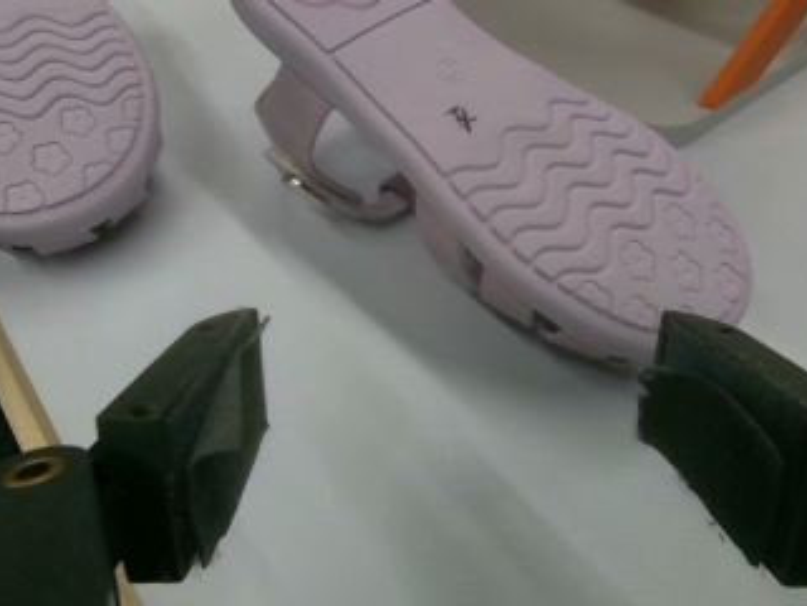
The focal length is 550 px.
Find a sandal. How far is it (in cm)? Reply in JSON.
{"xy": [573, 220], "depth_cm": 13.8}
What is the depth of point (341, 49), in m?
0.150
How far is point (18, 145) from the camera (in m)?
0.162
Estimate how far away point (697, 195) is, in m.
0.148
